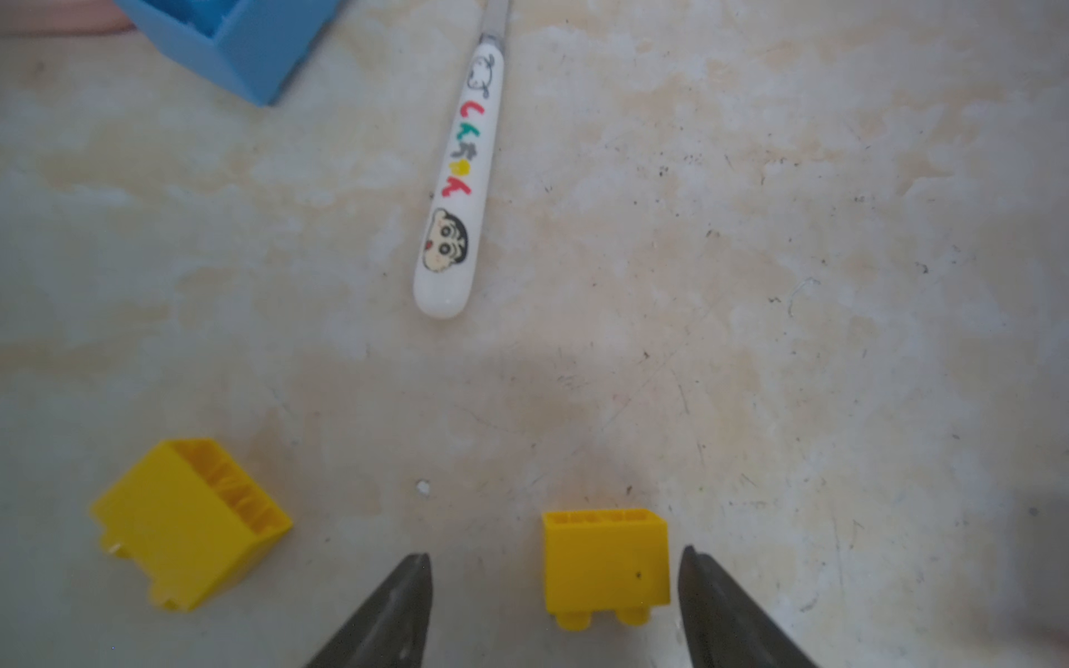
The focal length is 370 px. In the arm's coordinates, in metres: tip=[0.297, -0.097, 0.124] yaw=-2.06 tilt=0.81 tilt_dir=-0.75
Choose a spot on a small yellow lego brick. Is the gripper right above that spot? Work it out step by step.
Small yellow lego brick: pixel (187, 516)
Going straight down, the gripper lands at: (526, 549)
Gap right in the picture ≈ -0.095 m
Gap up in the picture ≈ 0.012 m
Picture right, in the arm's axes = (cos(yaw), sin(yaw)) = (cos(-2.06), sin(-2.06)) = (-0.470, -0.883)
Picture up, in the arm's axes = (-sin(yaw), cos(yaw)) = (0.883, -0.470)
Move = gap right · picture right + gap up · picture up = -0.095 · (-0.470, -0.883) + 0.012 · (0.883, -0.470) = (0.055, 0.078) m
Target = tip + move = (0.297, -0.097) + (0.055, 0.078) = (0.352, -0.019) m
Length of the move = √(0.055² + 0.078²) = 0.095 m
Lined up (within 0.02 m)? 0.095 ≥ 0.02, so no
